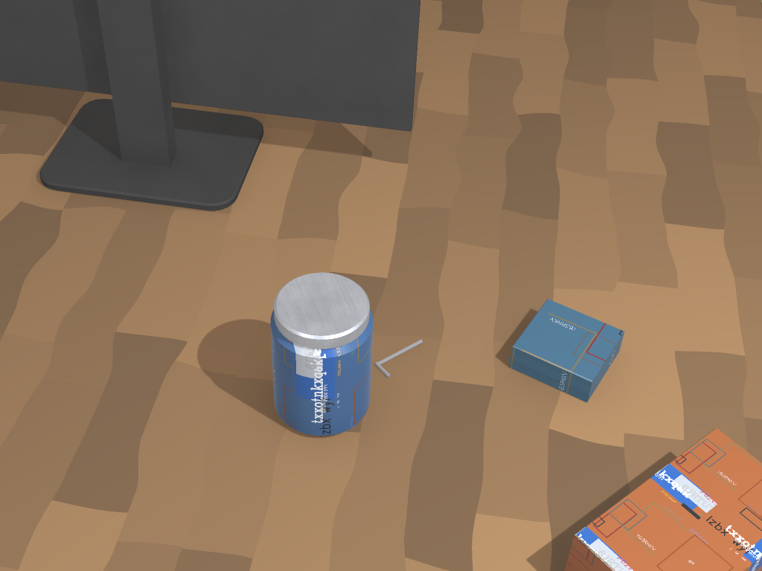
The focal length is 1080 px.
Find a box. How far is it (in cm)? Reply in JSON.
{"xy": [566, 349], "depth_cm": 98.7}
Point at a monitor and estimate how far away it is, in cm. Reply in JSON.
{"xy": [203, 68], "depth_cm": 113.2}
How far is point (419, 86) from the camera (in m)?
1.350
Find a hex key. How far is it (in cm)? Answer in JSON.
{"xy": [394, 355], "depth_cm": 101.1}
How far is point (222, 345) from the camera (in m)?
1.016
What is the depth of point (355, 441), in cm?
93.9
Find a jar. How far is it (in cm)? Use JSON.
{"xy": [321, 353], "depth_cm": 86.7}
